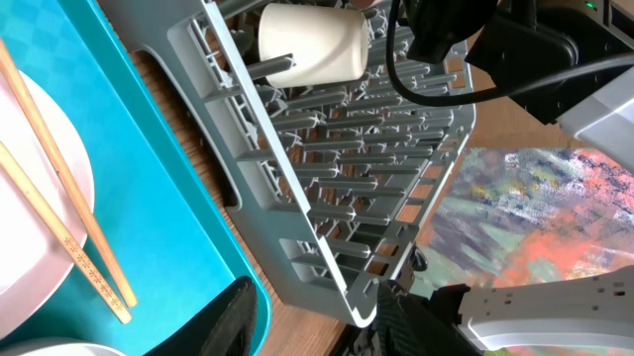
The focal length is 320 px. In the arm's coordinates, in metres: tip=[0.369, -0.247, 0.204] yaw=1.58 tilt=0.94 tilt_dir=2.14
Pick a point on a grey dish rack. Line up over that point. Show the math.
Grey dish rack: pixel (329, 148)
Where the gripper would land: (97, 221)
Offset right in the picture ≈ 0.215 m
Offset up in the picture ≈ 0.065 m
Picture right, in the arm's axes = (cos(yaw), sin(yaw)) = (cos(1.58), sin(1.58)) = (-0.009, 1.000)
Picture up, in the arm's axes = (-sin(yaw), cos(yaw)) = (-1.000, -0.009)
Move = offset right × picture right + offset up × picture up = 0.215 × (-0.009, 1.000) + 0.065 × (-1.000, -0.009) = (-0.067, 0.214) m
Goal = tip + move = (0.369, -0.247) + (-0.067, 0.214) = (0.302, -0.033) m
Length of the move = √((-0.067)² + 0.214²) = 0.224 m
Lined up already (within 0.02 m)? 0.224 ≥ 0.02, so no
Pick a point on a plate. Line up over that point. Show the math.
Plate: pixel (36, 262)
Where the gripper would land: (97, 221)
Offset right in the picture ≈ -0.035 m
Offset up in the picture ≈ -0.022 m
Picture right, in the arm's axes = (cos(yaw), sin(yaw)) = (cos(1.58), sin(1.58)) = (-0.009, 1.000)
Picture up, in the arm's axes = (-sin(yaw), cos(yaw)) = (-1.000, -0.009)
Move = offset right × picture right + offset up × picture up = -0.035 × (-0.009, 1.000) + (-0.022) × (-1.000, -0.009) = (0.022, -0.035) m
Goal = tip + move = (0.369, -0.247) + (0.022, -0.035) = (0.391, -0.282) m
Length of the move = √(0.022² + (-0.035)²) = 0.041 m
Lined up already (within 0.02 m)? 0.041 ≥ 0.02, so no
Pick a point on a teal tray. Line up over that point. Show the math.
Teal tray: pixel (179, 252)
Where the gripper would land: (97, 221)
Offset right in the picture ≈ 0.063 m
Offset up in the picture ≈ -0.035 m
Picture right, in the arm's axes = (cos(yaw), sin(yaw)) = (cos(1.58), sin(1.58)) = (-0.009, 1.000)
Picture up, in the arm's axes = (-sin(yaw), cos(yaw)) = (-1.000, -0.009)
Move = offset right × picture right + offset up × picture up = 0.063 × (-0.009, 1.000) + (-0.035) × (-1.000, -0.009) = (0.034, 0.063) m
Goal = tip + move = (0.369, -0.247) + (0.034, 0.063) = (0.403, -0.184) m
Length of the move = √(0.034² + 0.063²) = 0.072 m
Lined up already (within 0.02 m)? 0.072 ≥ 0.02, so no
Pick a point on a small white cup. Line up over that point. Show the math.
Small white cup: pixel (320, 34)
Where the gripper would land: (97, 221)
Offset right in the picture ≈ 0.130 m
Offset up in the picture ≈ 0.151 m
Picture right, in the arm's axes = (cos(yaw), sin(yaw)) = (cos(1.58), sin(1.58)) = (-0.009, 1.000)
Picture up, in the arm's axes = (-sin(yaw), cos(yaw)) = (-1.000, -0.009)
Move = offset right × picture right + offset up × picture up = 0.130 × (-0.009, 1.000) + 0.151 × (-1.000, -0.009) = (-0.152, 0.129) m
Goal = tip + move = (0.369, -0.247) + (-0.152, 0.129) = (0.217, -0.118) m
Length of the move = √((-0.152)² + 0.129²) = 0.199 m
Lined up already (within 0.02 m)? 0.199 ≥ 0.02, so no
